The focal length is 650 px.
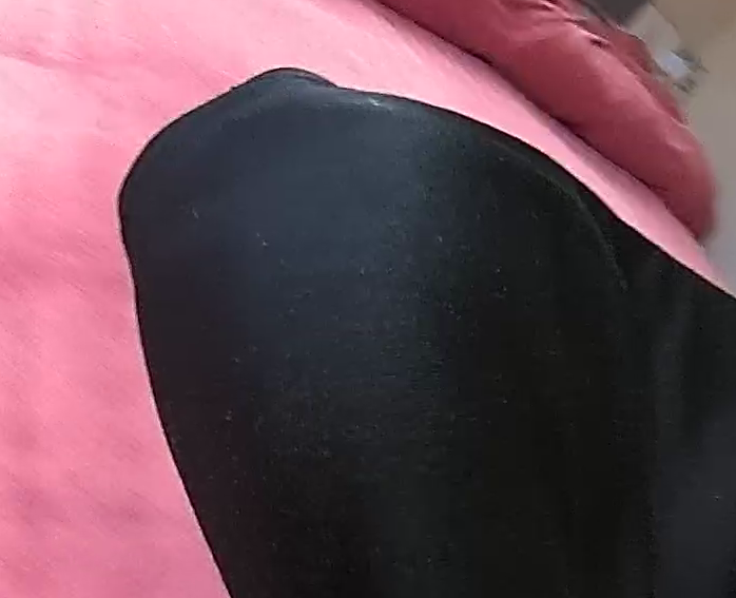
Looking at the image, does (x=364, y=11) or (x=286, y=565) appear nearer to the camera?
(x=286, y=565)

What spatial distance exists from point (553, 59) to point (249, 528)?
1.216 meters

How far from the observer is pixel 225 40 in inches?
20.71

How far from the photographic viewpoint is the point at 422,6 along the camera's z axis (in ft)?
3.304

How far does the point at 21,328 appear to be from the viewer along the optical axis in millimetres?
232

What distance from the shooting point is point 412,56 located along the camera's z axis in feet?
2.796

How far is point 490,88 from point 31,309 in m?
0.914

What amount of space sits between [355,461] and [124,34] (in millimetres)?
451

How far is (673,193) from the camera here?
1.493 metres

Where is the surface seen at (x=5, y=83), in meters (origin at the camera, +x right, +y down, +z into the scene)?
(-0.210, -0.137, 0.326)

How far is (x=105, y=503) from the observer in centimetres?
20.3

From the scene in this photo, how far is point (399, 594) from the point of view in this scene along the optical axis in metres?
0.083

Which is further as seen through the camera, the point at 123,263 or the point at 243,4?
the point at 243,4

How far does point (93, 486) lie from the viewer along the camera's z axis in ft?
0.673

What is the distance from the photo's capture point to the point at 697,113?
2.350 metres

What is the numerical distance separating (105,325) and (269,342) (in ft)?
0.566

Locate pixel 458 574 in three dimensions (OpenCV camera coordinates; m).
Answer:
(0.012, 0.038, 0.086)

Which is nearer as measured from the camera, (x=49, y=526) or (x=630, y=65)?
(x=49, y=526)

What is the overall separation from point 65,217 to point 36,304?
0.058 meters

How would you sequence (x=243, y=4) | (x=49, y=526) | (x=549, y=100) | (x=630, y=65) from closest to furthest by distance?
(x=49, y=526) < (x=243, y=4) < (x=549, y=100) < (x=630, y=65)

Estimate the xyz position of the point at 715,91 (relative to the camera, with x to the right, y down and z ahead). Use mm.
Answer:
(1324, -918, 2294)

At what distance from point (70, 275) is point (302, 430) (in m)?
0.204

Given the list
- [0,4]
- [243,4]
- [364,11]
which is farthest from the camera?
[364,11]
